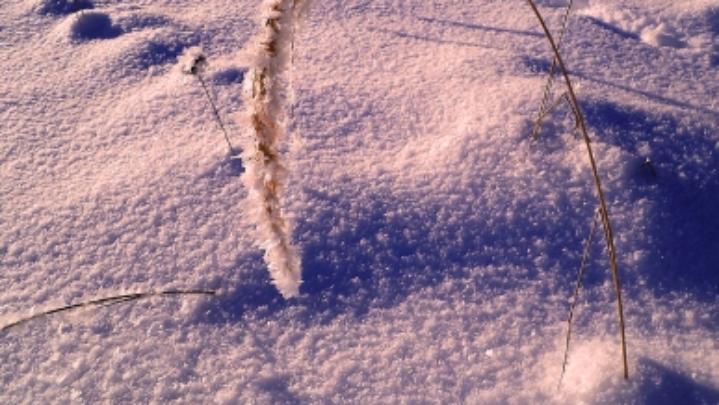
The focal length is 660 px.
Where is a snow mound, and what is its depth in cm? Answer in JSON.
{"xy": [90, 26], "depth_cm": 69.7}
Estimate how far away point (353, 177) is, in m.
0.502
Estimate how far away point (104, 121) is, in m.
0.571
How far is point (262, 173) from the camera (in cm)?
33.4
